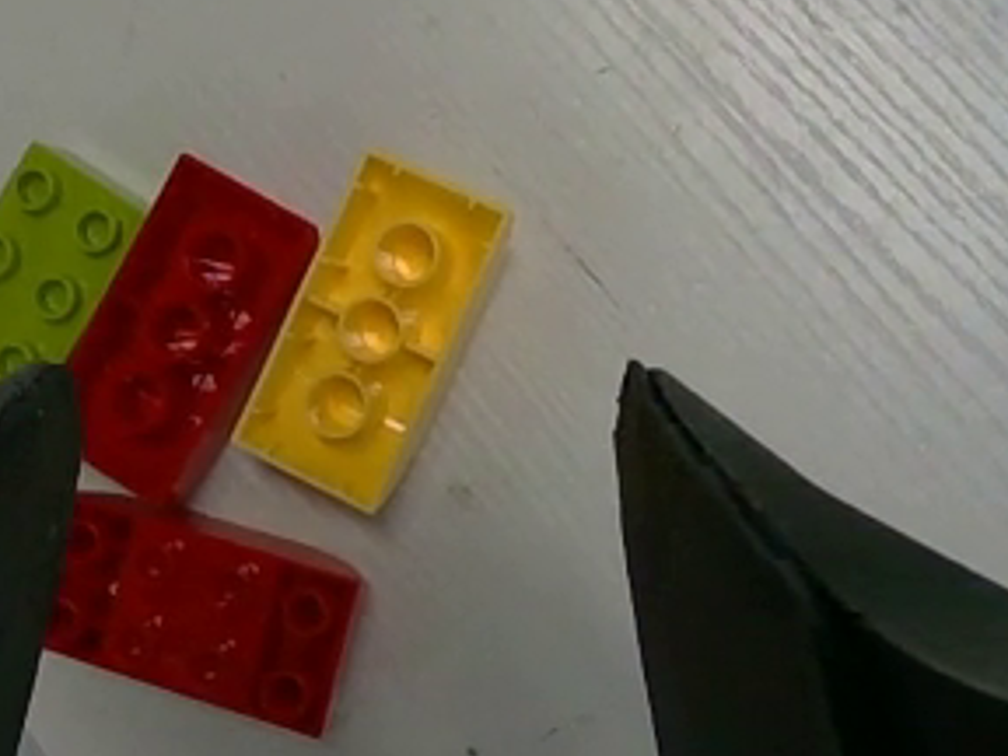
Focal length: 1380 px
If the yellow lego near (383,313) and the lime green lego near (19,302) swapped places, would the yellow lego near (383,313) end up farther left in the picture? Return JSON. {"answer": "yes"}
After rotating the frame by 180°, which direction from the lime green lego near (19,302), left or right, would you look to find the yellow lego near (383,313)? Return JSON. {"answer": "left"}
